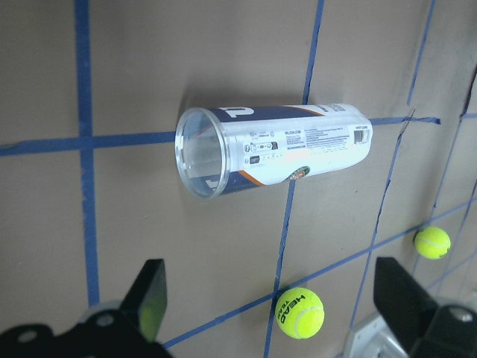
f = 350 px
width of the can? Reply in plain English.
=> The can measures 2.7 inches across.
